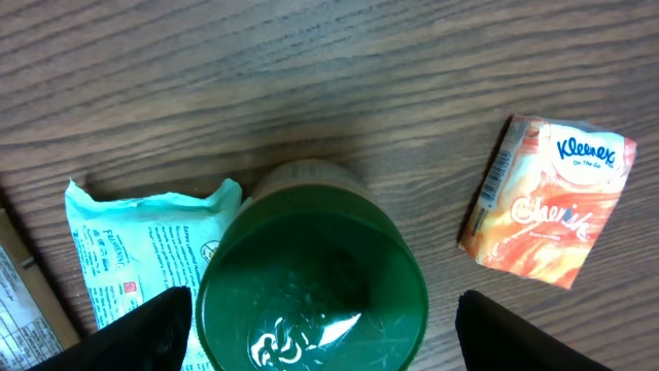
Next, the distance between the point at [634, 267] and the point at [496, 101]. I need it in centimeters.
13.1cm.
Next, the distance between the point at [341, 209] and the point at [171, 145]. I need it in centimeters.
11.1cm.
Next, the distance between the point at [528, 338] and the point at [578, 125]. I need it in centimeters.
12.5cm.
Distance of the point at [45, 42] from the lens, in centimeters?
14.8cm.
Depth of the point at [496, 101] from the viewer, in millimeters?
166mm.
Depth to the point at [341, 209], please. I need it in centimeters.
8.6cm.
